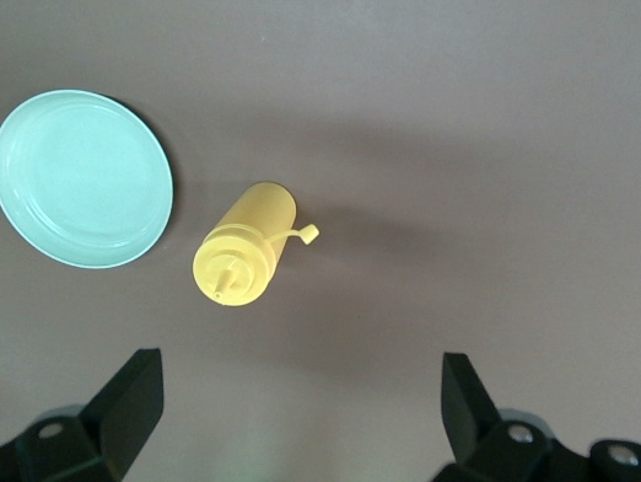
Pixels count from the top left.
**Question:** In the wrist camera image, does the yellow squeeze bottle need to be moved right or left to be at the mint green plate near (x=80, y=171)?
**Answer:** left

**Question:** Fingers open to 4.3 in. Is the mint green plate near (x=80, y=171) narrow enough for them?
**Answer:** no

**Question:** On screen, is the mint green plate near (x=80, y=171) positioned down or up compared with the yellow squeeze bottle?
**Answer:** up

